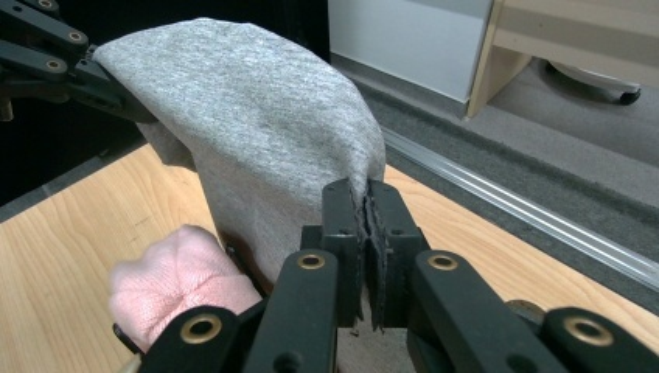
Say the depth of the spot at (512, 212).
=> 107.2 cm
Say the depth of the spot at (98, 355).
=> 32.3 cm
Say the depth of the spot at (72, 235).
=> 42.5 cm
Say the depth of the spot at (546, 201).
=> 109.2 cm
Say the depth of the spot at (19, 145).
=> 119.8 cm
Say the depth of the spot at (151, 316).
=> 13.6 cm
